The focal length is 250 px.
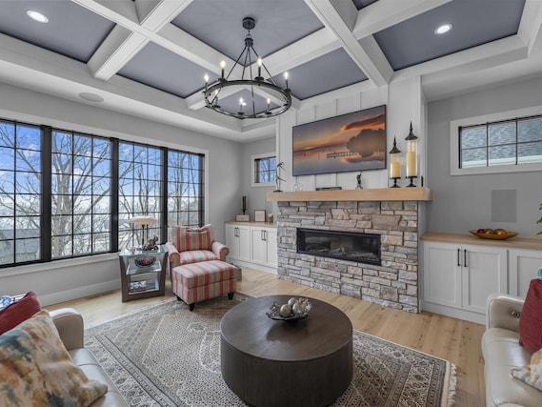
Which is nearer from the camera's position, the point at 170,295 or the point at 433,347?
the point at 433,347

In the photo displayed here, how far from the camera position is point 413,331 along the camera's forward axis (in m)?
2.60

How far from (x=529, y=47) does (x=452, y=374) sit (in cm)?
305

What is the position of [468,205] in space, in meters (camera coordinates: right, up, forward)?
(2.55, -0.03, 3.28)

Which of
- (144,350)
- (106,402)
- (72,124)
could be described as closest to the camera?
(106,402)

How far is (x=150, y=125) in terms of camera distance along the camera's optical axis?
4313mm

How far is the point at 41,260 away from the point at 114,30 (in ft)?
9.54

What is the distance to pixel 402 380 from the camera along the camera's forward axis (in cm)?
186

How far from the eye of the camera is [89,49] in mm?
2790

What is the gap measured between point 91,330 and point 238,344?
6.22ft

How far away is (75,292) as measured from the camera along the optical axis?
11.3 ft

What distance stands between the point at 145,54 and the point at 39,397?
3105 millimetres

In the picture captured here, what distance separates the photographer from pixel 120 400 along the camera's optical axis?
1095 millimetres

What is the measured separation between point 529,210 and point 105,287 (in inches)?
220

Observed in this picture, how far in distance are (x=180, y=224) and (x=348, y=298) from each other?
320 cm

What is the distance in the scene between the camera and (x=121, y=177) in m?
4.04

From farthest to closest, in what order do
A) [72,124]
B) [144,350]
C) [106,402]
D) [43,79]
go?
[72,124] > [43,79] > [144,350] > [106,402]

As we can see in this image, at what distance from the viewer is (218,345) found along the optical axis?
7.63ft

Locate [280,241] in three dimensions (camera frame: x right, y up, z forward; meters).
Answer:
(0.16, -0.66, 4.37)

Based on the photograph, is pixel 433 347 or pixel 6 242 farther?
pixel 6 242

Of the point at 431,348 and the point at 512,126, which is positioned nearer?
the point at 431,348

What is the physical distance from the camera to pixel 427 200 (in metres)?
3.25

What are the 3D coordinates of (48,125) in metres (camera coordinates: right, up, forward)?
(-2.91, 1.02, 3.32)
